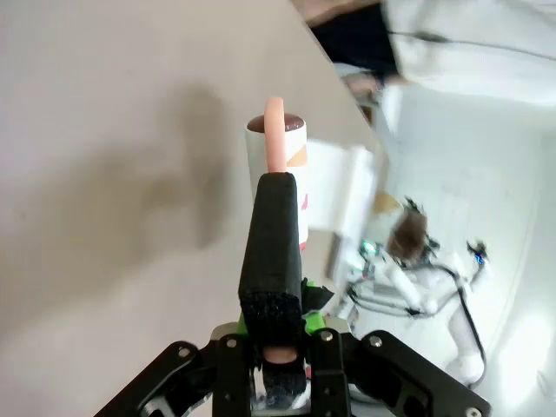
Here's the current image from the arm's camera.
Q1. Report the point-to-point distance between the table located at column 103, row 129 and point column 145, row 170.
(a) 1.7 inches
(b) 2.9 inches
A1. a

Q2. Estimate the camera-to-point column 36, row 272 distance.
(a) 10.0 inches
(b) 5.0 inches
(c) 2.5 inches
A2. b

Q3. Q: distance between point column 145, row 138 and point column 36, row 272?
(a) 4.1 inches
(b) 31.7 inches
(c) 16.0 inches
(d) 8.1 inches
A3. a

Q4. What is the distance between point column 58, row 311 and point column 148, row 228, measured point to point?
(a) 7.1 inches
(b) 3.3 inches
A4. b

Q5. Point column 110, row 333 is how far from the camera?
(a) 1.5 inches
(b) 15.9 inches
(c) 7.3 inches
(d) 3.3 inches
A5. c

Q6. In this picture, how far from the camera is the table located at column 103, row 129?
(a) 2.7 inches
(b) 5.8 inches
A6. b

